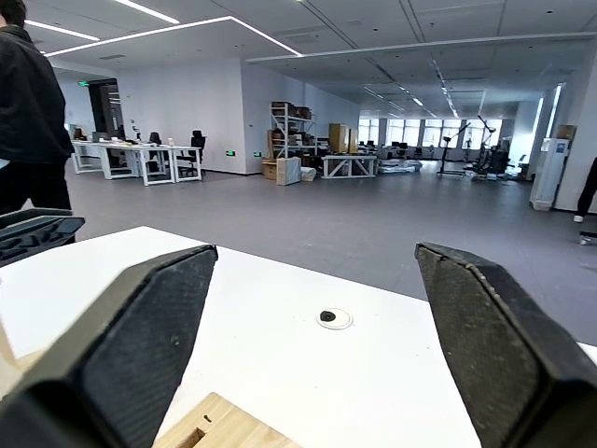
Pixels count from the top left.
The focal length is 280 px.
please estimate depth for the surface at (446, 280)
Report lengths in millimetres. approximately 80 mm
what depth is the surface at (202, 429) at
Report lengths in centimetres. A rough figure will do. approximately 25 cm
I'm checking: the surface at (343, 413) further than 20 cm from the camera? yes
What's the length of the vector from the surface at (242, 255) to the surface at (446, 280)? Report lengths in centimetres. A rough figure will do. approximately 63 cm
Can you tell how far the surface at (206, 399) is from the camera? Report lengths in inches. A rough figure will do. approximately 11 in
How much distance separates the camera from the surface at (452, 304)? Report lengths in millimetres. approximately 77 mm
